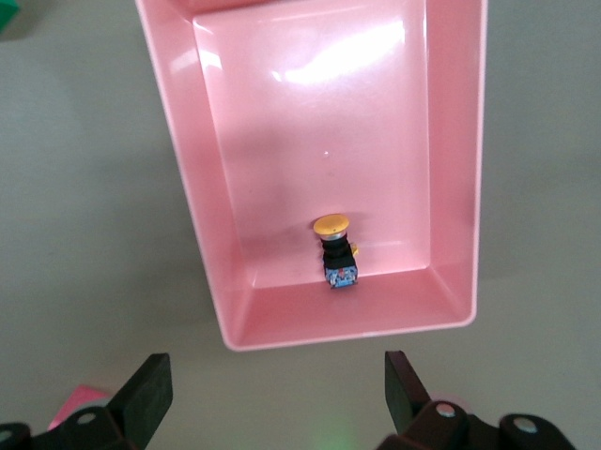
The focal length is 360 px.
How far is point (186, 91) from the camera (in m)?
0.310
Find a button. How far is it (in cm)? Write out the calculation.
Pixel: (336, 251)
Endpoints: (328, 215), (346, 286)
Size in pixels = sqrt((346 - 328)**2 + (286 - 215)**2) = 73 px
Real size ~ 8.3 cm
Distance from the camera = focal length * real size / size in pixels = 360 * 8.3 / 73 = 40.9 cm
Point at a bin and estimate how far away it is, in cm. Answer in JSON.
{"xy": [189, 188], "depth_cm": 29.7}
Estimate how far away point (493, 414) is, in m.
0.523
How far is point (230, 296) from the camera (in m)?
0.370
